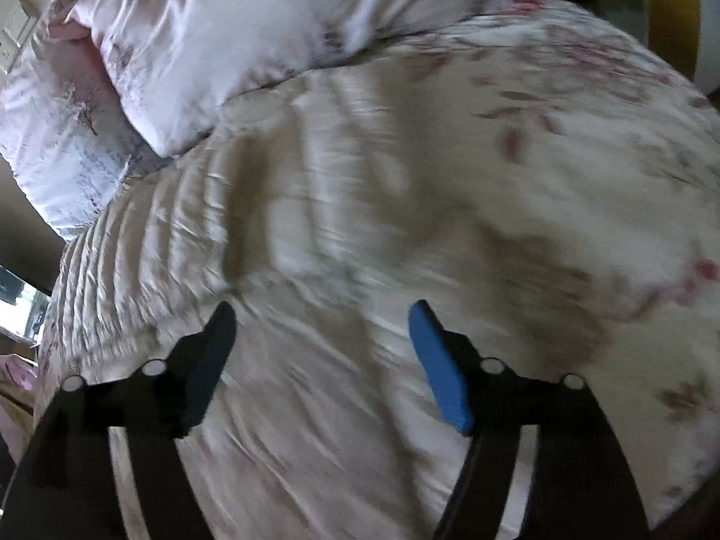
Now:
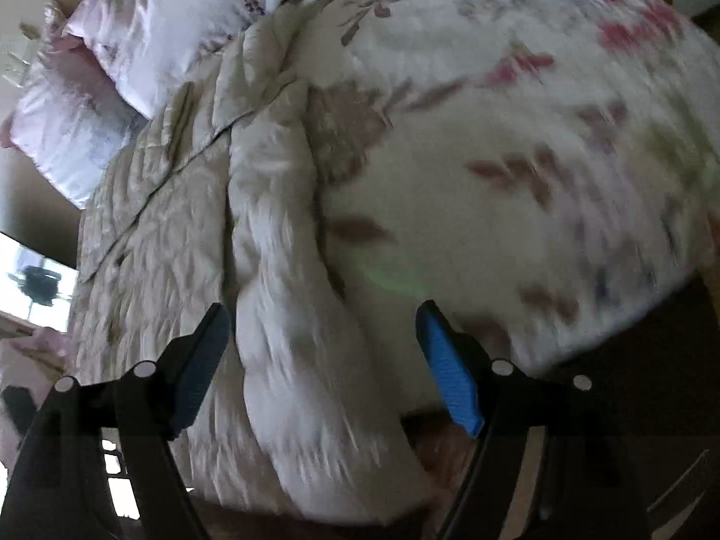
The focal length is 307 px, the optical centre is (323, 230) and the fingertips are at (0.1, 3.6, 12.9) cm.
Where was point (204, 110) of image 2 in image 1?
[290, 206]
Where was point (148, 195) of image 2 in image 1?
[182, 309]
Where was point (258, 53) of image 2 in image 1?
[406, 144]
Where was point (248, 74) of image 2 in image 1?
[393, 176]
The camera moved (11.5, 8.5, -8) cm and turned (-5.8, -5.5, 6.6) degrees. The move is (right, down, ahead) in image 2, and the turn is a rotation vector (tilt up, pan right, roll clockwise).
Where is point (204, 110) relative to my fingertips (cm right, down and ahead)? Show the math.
Match in image 1: (290, 206)
Lens distortion: too large to triangulate
Depth ≈ 27.3 cm
Right of the camera ≈ -11.9 cm
Down from the camera ≈ -12.0 cm
From the fingertips = (right, down, depth) − fingertips = (-11.9, -12.0, 27.3) − (0.1, 3.6, 12.9) = (-12.0, -15.6, 14.4) cm
Between the fingers? no
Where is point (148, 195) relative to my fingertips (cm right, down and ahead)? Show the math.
Match in image 1: (182, 309)
Lens distortion: too large to triangulate
Depth ≈ 30.0 cm
Right of the camera ≈ -19.4 cm
Down from the camera ≈ -3.9 cm
From the fingertips = (right, down, depth) − fingertips = (-19.4, -3.9, 30.0) − (0.1, 3.6, 12.9) = (-19.5, -7.5, 17.1) cm
Between the fingers? no
